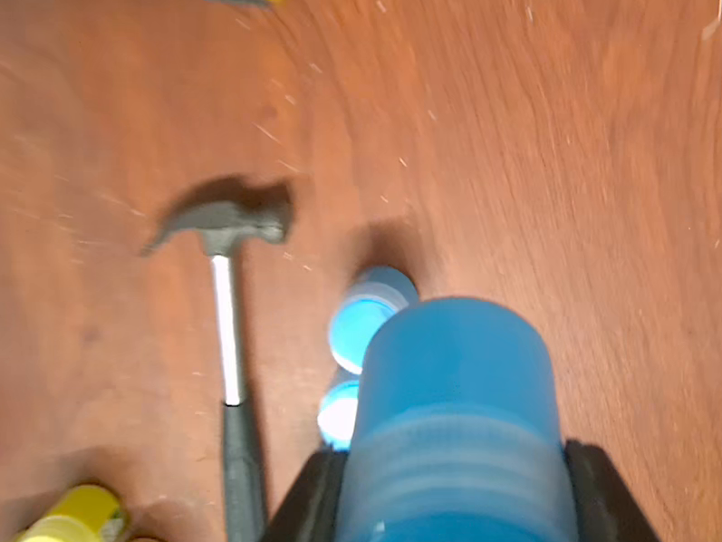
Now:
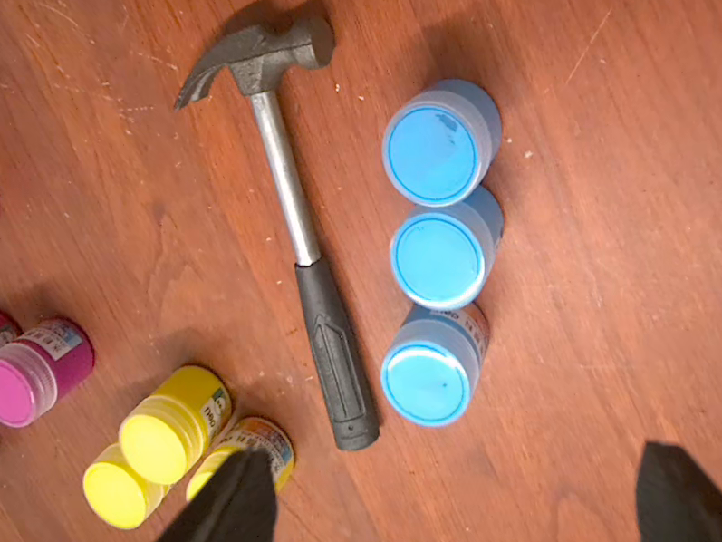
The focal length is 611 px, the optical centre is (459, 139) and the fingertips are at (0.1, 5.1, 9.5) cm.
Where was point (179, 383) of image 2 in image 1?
[79, 503]
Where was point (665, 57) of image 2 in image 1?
[545, 276]
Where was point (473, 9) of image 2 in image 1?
[410, 216]
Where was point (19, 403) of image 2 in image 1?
out of view
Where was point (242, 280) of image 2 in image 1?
[162, 408]
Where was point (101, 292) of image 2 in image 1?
[7, 404]
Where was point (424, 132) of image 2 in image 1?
[364, 318]
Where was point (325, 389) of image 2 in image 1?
[228, 516]
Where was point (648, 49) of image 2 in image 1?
[534, 268]
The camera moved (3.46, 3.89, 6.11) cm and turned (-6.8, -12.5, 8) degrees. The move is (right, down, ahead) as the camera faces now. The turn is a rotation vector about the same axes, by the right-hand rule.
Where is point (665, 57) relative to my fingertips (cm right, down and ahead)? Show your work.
In image 1: (545, 276)
Lens distortion: small, but non-square pixels can throw off triangulation
Estimated depth ≈ 19.3 cm
Right of the camera ≈ 6.5 cm
Down from the camera ≈ -2.4 cm
Offset = (right, down, depth) − fingertips = (6.5, -2.4, 19.3) − (0.1, 5.1, 9.5) = (6.4, -7.5, 9.8) cm
Between the fingers? no
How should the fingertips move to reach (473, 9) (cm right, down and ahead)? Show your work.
In image 1: (410, 216)
Lens distortion: small, but non-square pixels can throw off triangulation
Estimated depth ≈ 20.5 cm
Right of the camera ≈ 0.5 cm
Down from the camera ≈ -4.1 cm
Offset = (right, down, depth) − fingertips = (0.5, -4.1, 20.5) − (0.1, 5.1, 9.5) = (0.4, -9.2, 11.0) cm
Between the fingers? no
